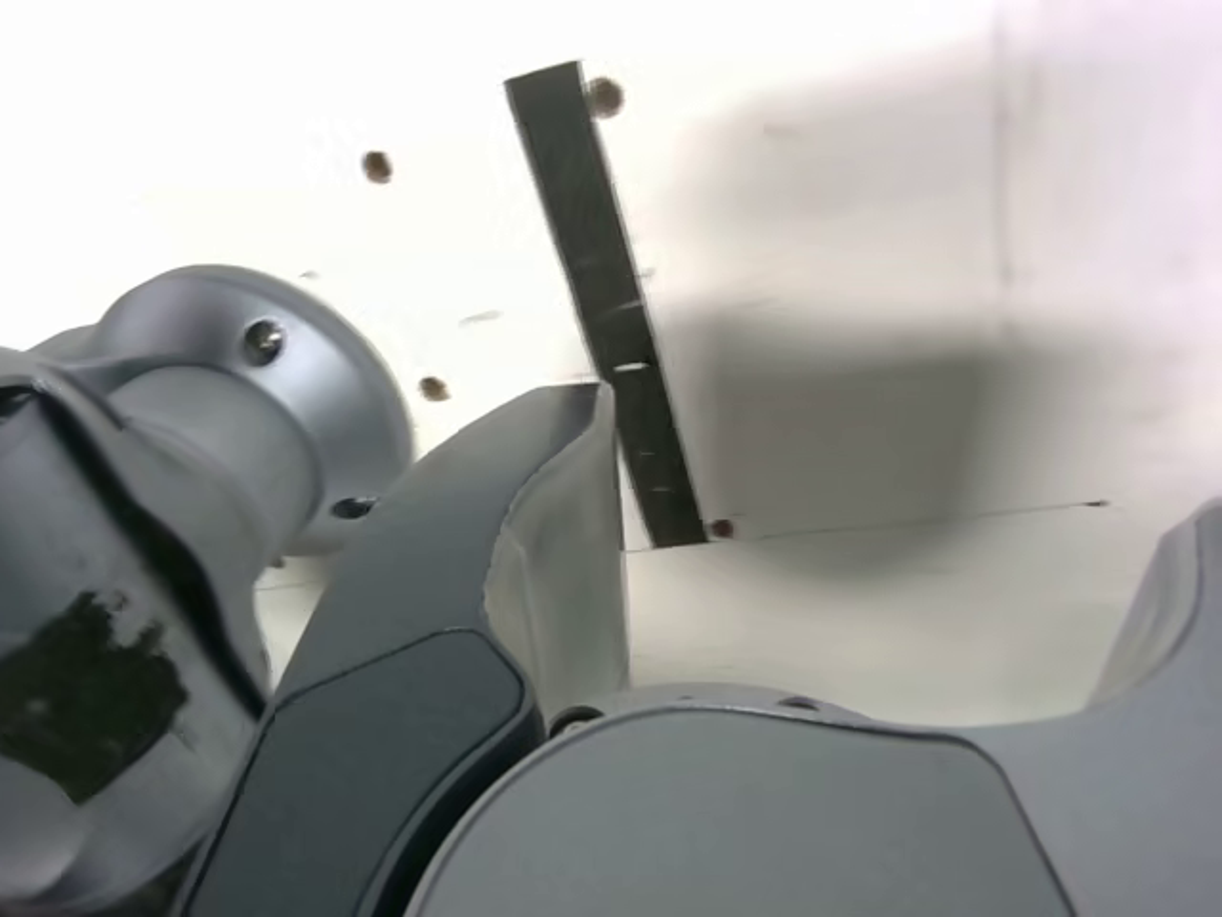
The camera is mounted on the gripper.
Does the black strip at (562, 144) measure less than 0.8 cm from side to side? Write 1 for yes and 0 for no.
0
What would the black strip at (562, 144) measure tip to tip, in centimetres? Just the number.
14.8
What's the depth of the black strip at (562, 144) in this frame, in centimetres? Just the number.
18.8
